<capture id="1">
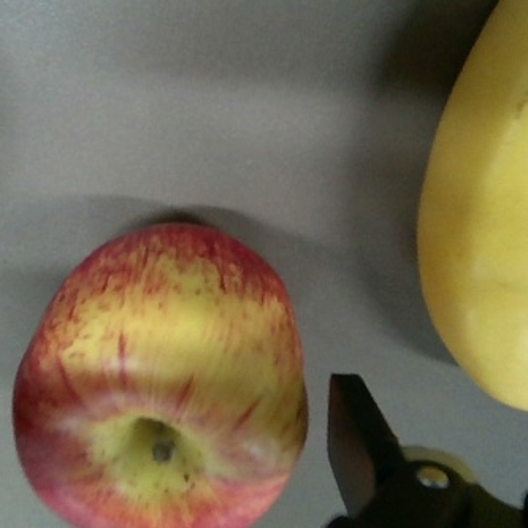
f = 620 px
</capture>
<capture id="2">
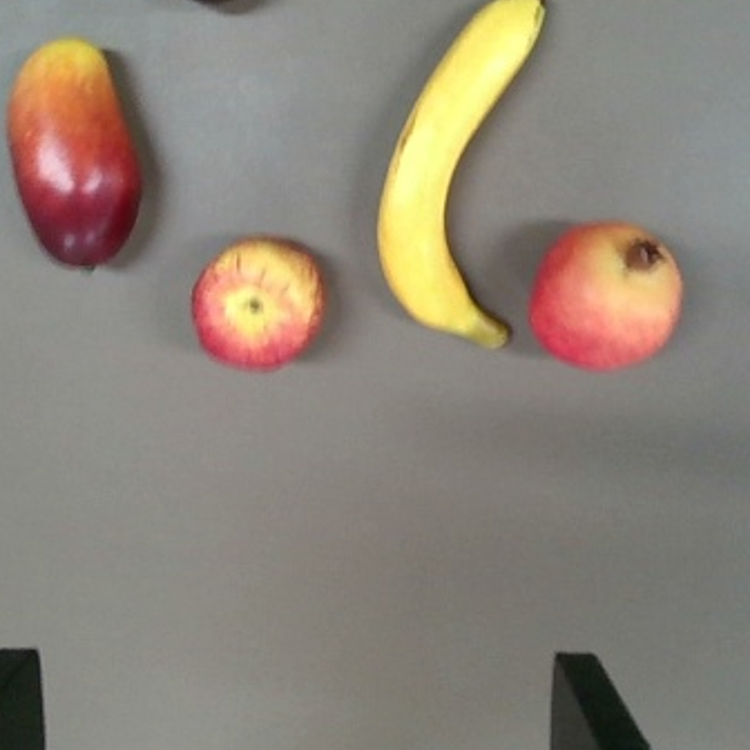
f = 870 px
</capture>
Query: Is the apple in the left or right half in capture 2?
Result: right
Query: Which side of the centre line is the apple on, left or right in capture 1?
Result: left
